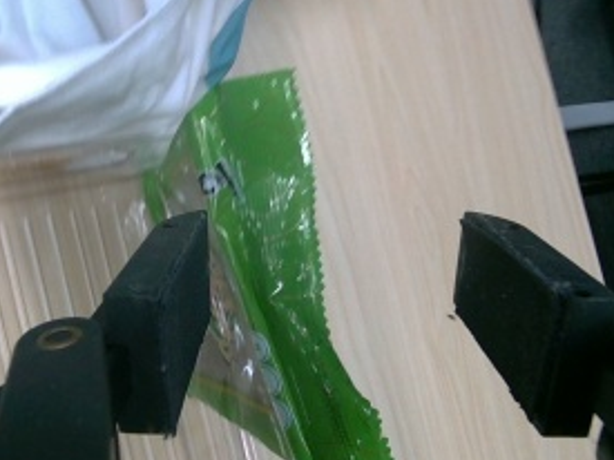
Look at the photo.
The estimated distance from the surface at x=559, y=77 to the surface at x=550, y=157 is 117 cm.
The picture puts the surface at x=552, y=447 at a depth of 36 cm.
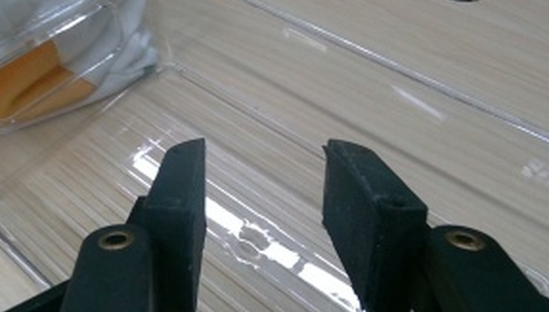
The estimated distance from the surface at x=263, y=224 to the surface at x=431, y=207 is 9 cm.
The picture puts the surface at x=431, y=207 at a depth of 24 cm.
